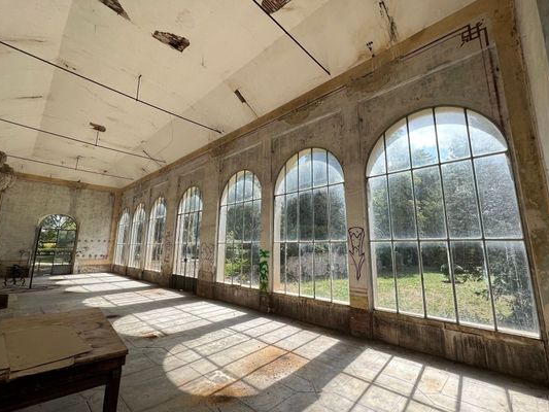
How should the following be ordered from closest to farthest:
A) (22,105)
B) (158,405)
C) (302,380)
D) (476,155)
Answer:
(158,405) < (302,380) < (476,155) < (22,105)

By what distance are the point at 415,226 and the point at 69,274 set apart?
56.8 feet

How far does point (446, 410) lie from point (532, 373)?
1.58 metres

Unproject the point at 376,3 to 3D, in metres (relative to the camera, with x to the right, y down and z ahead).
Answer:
(1.76, -3.50, 4.40)

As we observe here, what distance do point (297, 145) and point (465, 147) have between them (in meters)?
3.42

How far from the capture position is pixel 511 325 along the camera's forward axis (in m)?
3.39

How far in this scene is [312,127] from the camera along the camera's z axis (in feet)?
19.8

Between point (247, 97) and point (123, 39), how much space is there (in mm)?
3004

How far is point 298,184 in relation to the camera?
6.33 meters

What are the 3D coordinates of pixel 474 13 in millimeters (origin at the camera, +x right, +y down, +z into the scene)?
(3157, -3041, 4049)

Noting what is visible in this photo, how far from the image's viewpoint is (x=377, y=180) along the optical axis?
4.95 m

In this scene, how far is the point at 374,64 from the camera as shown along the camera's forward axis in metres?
5.07

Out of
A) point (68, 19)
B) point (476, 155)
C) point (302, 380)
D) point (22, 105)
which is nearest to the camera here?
point (302, 380)

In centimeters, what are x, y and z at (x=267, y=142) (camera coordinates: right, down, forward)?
(-21, -179, 710)

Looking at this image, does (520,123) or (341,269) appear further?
(341,269)

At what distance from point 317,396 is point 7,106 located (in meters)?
10.5

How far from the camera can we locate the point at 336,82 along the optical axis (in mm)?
5642

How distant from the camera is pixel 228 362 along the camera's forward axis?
348cm

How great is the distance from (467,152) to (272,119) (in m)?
4.56

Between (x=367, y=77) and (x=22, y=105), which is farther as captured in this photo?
(x=22, y=105)

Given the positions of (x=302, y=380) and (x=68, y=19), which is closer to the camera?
(x=302, y=380)

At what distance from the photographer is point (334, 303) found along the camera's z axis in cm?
509

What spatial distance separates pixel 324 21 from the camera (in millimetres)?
4802
